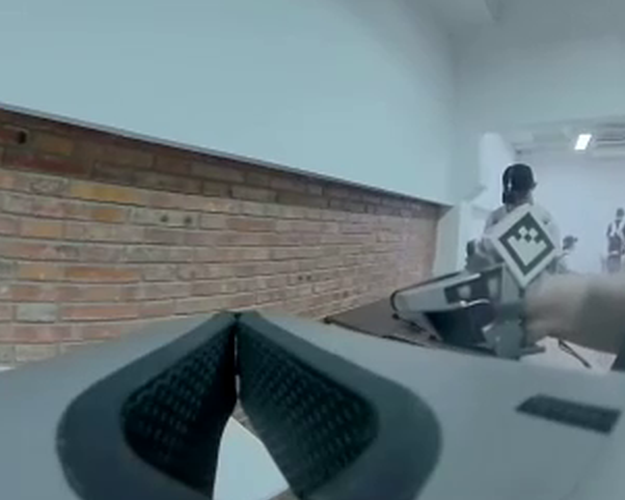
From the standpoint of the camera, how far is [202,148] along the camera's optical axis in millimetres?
819

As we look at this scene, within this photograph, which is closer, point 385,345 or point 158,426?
point 158,426

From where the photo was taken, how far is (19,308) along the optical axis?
0.614 m

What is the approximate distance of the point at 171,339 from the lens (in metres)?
0.091

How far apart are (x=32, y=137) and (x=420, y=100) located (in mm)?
2222

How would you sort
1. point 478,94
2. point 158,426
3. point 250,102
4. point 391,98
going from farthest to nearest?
point 478,94
point 391,98
point 250,102
point 158,426

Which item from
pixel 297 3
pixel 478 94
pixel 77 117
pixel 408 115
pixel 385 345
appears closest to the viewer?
pixel 385 345

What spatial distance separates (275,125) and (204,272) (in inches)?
22.60

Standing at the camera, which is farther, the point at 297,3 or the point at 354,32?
the point at 354,32

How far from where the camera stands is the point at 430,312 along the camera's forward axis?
41.9cm

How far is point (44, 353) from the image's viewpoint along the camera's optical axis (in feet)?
2.249

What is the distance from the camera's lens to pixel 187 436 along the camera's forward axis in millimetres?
89

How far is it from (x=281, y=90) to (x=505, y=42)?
2755mm

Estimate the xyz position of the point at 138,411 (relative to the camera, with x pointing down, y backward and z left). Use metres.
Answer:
(0.040, -0.066, 0.038)

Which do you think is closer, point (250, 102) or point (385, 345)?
point (385, 345)

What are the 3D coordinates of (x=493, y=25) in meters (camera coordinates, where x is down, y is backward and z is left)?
(-1.957, -2.456, -1.876)

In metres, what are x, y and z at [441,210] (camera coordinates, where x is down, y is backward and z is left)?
(-0.317, -2.888, -1.170)

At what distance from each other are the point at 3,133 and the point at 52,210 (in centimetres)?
24.4

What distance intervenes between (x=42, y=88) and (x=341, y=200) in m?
1.406

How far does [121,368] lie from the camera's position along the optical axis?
0.073 metres

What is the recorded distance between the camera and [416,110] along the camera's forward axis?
1985mm

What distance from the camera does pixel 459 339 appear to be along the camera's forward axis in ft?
1.361

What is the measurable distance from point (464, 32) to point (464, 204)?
1.655m
